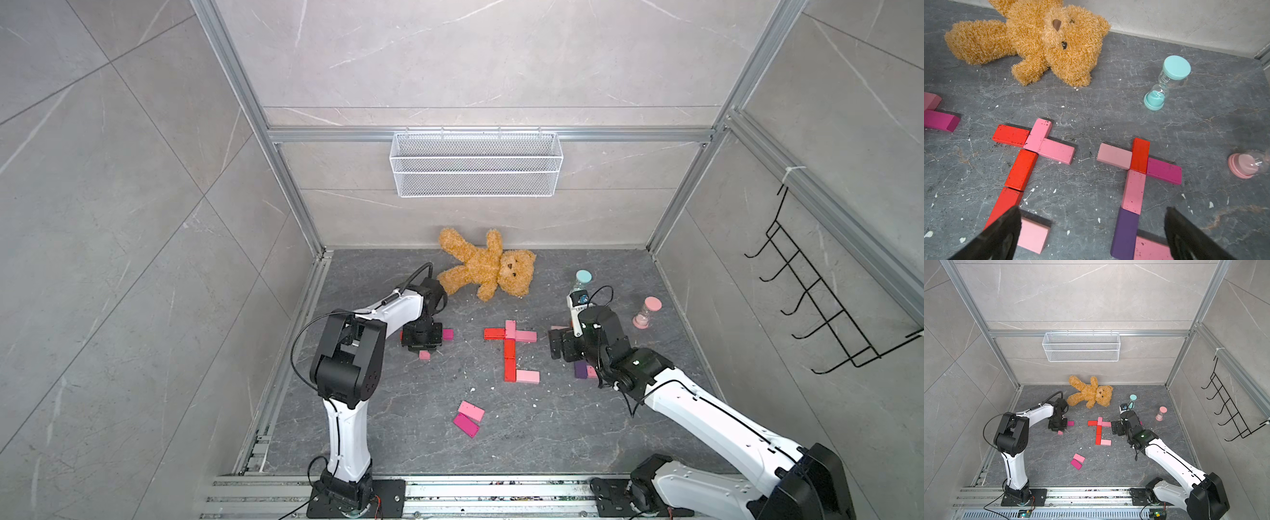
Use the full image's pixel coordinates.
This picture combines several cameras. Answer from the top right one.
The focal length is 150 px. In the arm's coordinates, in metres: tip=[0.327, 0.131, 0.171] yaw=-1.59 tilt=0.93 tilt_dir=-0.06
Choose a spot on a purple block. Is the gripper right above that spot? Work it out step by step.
Purple block: pixel (1125, 234)
Going straight down, the gripper lands at: (1090, 210)
Offset right in the picture ≈ 0.053 m
Offset up in the picture ≈ -0.029 m
Picture right, in the arm's axes = (cos(yaw), sin(yaw)) = (cos(-1.59), sin(-1.59)) = (-0.019, -1.000)
Picture up, in the arm's axes = (-sin(yaw), cos(yaw)) = (1.000, -0.019)
Move = offset right · picture right + offset up · picture up = 0.053 · (-0.019, -1.000) + (-0.029) · (1.000, -0.019) = (-0.030, -0.052) m
Target = tip + move = (0.327, 0.131) + (-0.030, -0.052) = (0.297, 0.079) m
Length of the move = √((-0.030)² + (-0.052)²) = 0.060 m
Lined up (within 0.02 m)? 0.060 ≥ 0.02, so no
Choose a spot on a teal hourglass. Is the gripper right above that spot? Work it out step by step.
Teal hourglass: pixel (1164, 82)
Going straight down, the gripper lands at: (1090, 210)
Offset right in the picture ≈ 0.128 m
Offset up in the picture ≈ 0.191 m
Picture right, in the arm's axes = (cos(yaw), sin(yaw)) = (cos(-1.59), sin(-1.59)) = (-0.019, -1.000)
Picture up, in the arm's axes = (-sin(yaw), cos(yaw)) = (1.000, -0.019)
Move = offset right · picture right + offset up · picture up = 0.128 · (-0.019, -1.000) + 0.191 · (1.000, -0.019) = (0.189, -0.132) m
Target = tip + move = (0.327, 0.131) + (0.189, -0.132) = (0.516, -0.001) m
Length of the move = √(0.189² + (-0.132)²) = 0.231 m
Lined up (within 0.02 m)? 0.231 ≥ 0.02, so no
